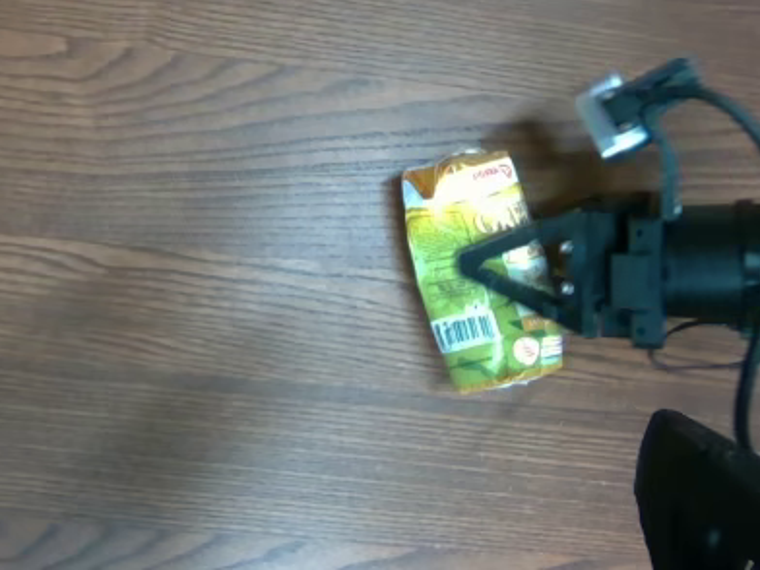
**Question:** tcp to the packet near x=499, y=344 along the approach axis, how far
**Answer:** 207 mm forward.

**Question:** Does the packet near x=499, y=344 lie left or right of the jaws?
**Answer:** Looks like right.

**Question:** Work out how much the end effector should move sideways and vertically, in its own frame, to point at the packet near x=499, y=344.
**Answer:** Move the gripper 110 mm right and 137 mm down.

